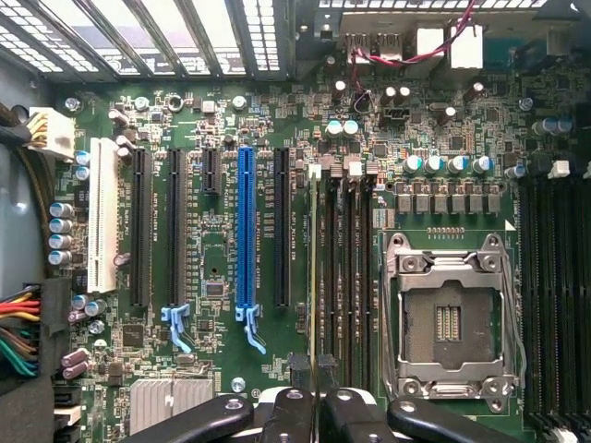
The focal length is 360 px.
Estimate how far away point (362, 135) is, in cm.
21.6
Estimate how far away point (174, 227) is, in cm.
20.8
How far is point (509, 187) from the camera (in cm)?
21.5
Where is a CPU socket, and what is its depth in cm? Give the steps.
Pixel: (448, 323)
Opposite edges: (449, 398), (450, 250)
Size in pixels = sqrt((450 - 449)**2 + (398 - 250)**2) = 148 px
True size ~ 8.4 cm
Distance from the camera = focal length * true size / size in pixels = 360 * 8.4 / 148 = 20.4 cm
